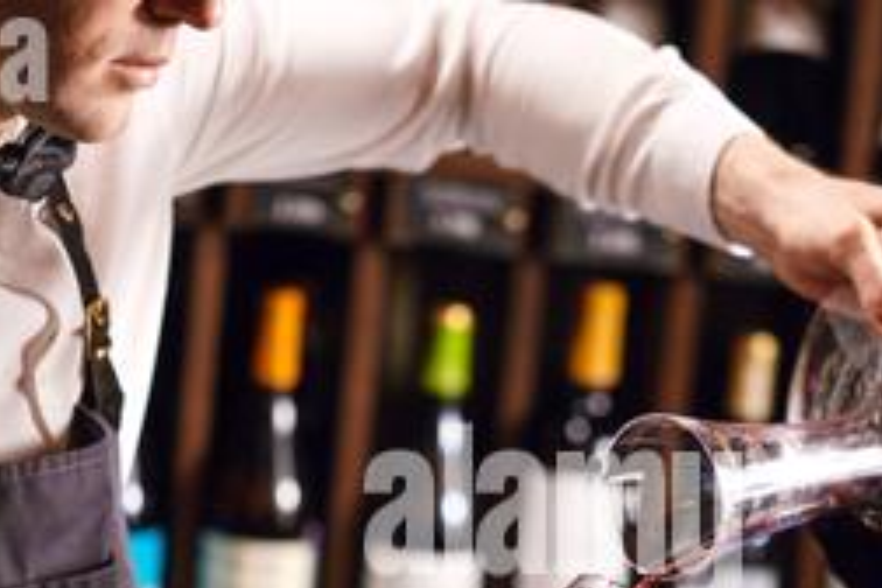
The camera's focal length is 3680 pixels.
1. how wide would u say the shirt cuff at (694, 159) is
0.2 ft
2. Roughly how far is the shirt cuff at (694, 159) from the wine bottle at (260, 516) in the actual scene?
3.5 ft
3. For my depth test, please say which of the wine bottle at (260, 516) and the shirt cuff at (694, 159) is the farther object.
the wine bottle
